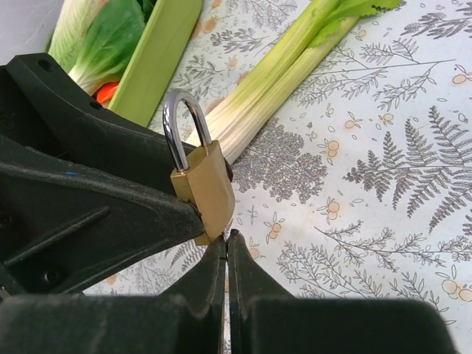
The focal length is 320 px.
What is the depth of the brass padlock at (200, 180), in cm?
12.5
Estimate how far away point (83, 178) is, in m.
0.12
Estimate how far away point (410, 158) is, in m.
0.26
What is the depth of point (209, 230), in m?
0.13
